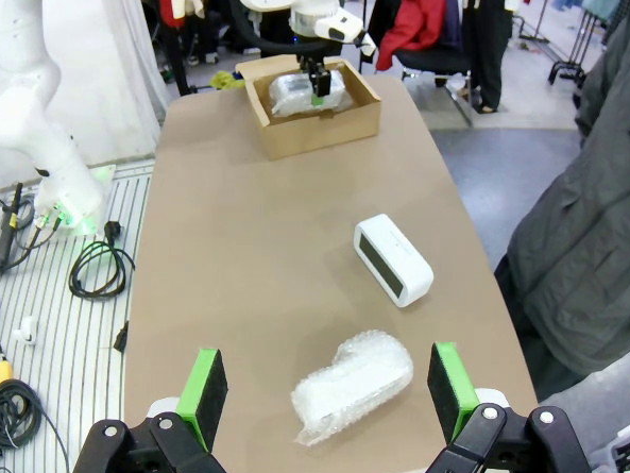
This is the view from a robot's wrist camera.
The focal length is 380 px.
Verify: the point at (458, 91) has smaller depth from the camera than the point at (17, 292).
nope
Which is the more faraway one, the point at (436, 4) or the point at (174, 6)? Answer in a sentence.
In this photo, of the point at (436, 4) and the point at (174, 6), the more distant one is the point at (436, 4).
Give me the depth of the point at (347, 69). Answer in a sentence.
Looking through the camera, the point at (347, 69) is about 0.82 metres away.
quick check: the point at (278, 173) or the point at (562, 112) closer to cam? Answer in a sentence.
Of the two, the point at (278, 173) and the point at (562, 112), the one nearest the camera is the point at (278, 173).
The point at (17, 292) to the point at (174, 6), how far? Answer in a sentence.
The straight-line distance between the point at (17, 292) and the point at (174, 6) is 1.44 metres.
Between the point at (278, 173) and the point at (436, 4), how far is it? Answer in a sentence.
Taking depth into account, the point at (436, 4) and the point at (278, 173) are 1.82 metres apart.
